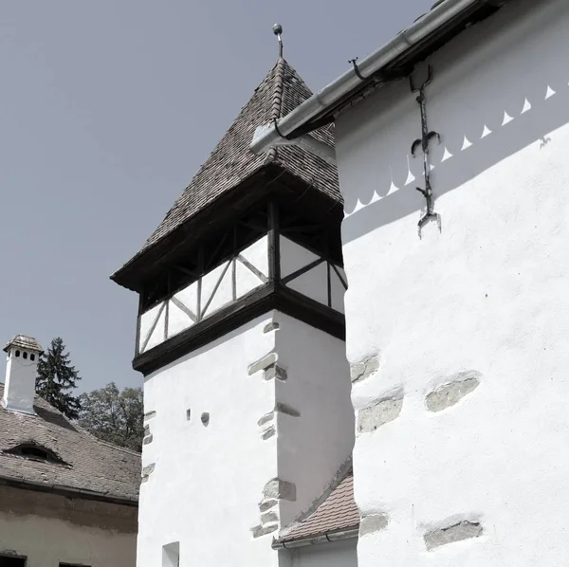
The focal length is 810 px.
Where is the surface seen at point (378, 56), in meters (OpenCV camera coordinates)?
(0.57, -1.38, 4.93)

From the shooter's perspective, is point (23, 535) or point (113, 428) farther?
point (113, 428)

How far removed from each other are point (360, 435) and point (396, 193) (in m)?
1.48

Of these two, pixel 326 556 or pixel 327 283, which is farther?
pixel 327 283

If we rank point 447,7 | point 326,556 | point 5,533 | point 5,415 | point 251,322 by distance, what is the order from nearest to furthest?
1. point 447,7
2. point 326,556
3. point 251,322
4. point 5,533
5. point 5,415

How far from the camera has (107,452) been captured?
14.7 m

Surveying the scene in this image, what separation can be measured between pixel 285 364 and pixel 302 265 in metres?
1.44

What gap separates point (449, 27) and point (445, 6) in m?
0.21

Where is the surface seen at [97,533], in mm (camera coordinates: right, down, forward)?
(-2926, 3904, 12648)

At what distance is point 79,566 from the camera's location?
12.3 meters

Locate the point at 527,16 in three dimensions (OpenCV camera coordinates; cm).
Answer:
(137, -150, 455)

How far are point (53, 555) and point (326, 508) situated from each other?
5.44 meters

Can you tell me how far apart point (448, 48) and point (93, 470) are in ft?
34.2

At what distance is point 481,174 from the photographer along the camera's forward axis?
446 cm

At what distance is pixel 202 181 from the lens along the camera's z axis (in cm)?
1235

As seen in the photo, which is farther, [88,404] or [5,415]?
[88,404]

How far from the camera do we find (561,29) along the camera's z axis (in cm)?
434

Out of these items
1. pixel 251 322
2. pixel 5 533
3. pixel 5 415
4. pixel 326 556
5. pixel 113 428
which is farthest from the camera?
pixel 113 428

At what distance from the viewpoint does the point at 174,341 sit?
34.9 ft

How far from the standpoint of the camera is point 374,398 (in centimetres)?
461

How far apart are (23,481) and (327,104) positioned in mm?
8594

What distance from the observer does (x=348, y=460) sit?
9.56 meters

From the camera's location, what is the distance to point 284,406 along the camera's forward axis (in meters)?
9.03
